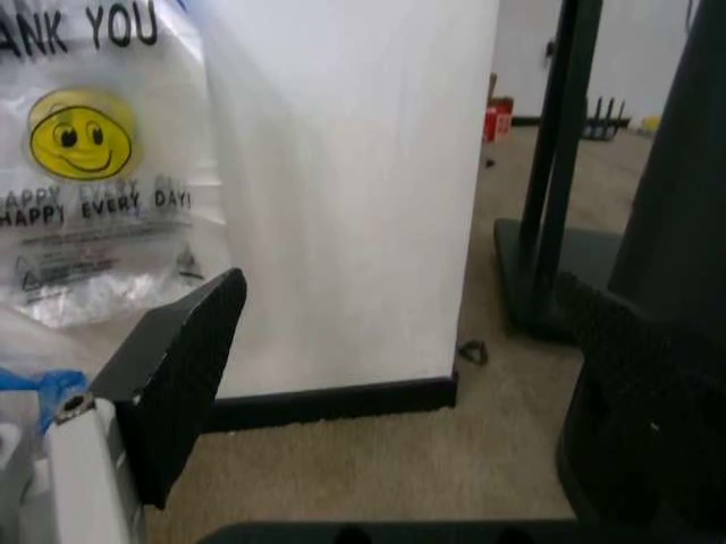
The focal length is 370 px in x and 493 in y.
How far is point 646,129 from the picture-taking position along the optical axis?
8.371 feet

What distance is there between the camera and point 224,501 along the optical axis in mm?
524

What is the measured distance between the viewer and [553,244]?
84.8 cm

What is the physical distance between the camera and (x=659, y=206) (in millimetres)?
401

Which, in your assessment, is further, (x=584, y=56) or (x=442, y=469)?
(x=584, y=56)

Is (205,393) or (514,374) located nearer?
(205,393)

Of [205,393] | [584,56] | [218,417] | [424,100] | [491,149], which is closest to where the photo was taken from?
[205,393]

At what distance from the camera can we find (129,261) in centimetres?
45.4

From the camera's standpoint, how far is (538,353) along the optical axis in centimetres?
77.5

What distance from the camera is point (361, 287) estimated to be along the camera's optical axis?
562 mm

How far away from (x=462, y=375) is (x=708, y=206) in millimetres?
442

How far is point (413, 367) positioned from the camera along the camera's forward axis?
0.628 meters

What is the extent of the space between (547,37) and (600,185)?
1160 millimetres

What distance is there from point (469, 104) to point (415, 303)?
23.3cm

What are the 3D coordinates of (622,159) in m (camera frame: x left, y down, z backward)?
(-1.522, -0.500, -2.084)

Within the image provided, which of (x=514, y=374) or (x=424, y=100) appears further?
(x=514, y=374)

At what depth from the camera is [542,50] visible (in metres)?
2.486

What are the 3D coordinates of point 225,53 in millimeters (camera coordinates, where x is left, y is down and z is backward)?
(157, -196, -431)

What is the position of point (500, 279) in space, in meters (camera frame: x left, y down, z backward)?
(-0.392, 0.009, -1.004)

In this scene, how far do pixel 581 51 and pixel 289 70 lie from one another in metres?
0.644

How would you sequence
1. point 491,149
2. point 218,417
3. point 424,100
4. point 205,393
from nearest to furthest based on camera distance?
point 205,393, point 424,100, point 218,417, point 491,149

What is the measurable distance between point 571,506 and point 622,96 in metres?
2.718

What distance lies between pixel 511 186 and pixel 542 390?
1.086 metres
